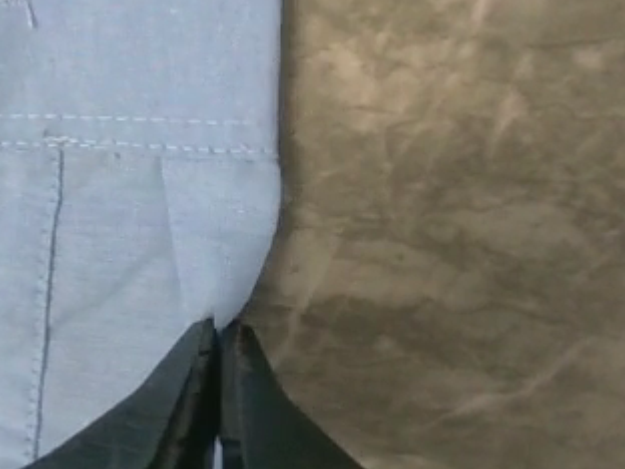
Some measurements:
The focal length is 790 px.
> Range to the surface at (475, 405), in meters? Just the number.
0.150
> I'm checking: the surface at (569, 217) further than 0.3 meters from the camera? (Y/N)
N
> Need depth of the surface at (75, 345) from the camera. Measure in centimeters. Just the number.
15.2
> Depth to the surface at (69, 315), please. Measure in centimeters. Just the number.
15.0
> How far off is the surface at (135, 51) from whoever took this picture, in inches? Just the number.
5.2
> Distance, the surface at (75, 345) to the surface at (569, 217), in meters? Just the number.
0.095
